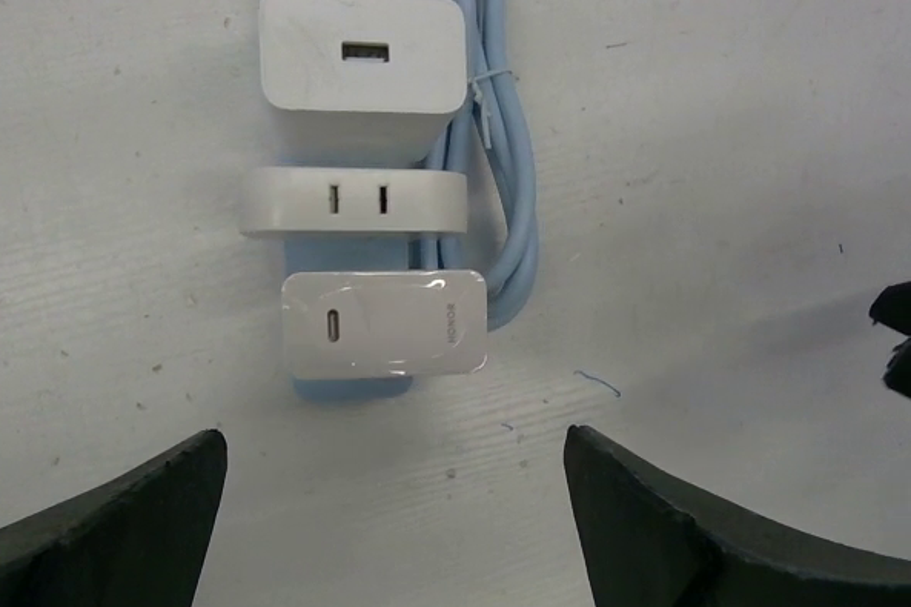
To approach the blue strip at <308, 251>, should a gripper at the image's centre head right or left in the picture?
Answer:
left
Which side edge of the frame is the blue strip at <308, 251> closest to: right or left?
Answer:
left
